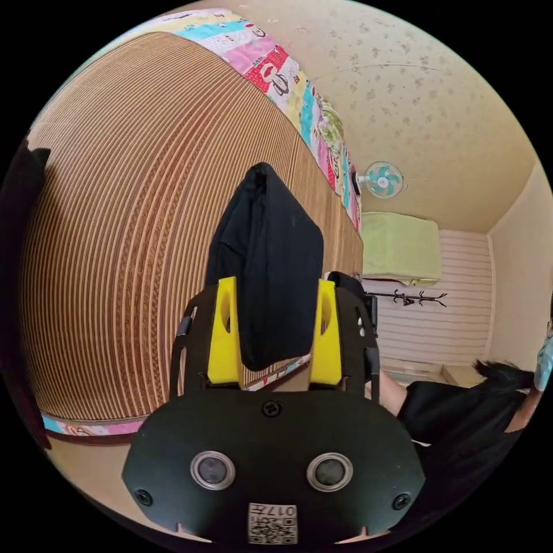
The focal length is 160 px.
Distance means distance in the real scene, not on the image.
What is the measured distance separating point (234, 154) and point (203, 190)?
0.118 meters

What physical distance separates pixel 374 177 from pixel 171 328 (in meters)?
1.674

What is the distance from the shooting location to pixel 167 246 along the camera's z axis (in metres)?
0.197

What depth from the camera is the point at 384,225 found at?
1871mm

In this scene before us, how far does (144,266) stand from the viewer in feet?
0.569

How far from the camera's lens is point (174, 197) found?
19.4cm

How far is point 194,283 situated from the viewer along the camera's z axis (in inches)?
9.34

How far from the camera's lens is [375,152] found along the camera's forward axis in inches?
39.91

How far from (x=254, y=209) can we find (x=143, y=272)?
0.211 meters

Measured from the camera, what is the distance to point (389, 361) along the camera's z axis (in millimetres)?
1973

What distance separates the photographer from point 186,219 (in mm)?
215

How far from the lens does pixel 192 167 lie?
20.6 centimetres

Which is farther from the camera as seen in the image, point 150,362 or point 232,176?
point 232,176

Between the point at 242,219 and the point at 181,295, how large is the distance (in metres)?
0.162

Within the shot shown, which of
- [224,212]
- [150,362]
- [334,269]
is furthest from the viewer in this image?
[334,269]

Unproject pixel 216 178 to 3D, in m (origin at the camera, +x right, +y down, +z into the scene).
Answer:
(-0.112, -0.185, 0.246)

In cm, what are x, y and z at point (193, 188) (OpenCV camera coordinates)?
(-13.7, -14.9, 21.5)

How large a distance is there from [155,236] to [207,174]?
139 millimetres

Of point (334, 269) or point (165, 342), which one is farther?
point (334, 269)

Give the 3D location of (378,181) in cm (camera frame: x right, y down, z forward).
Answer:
(88.6, -88.0, 110.3)

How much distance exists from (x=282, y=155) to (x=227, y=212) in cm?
30.1

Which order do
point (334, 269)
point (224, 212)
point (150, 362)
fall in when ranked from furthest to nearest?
point (334, 269) > point (224, 212) > point (150, 362)

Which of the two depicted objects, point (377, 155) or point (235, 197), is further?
point (377, 155)
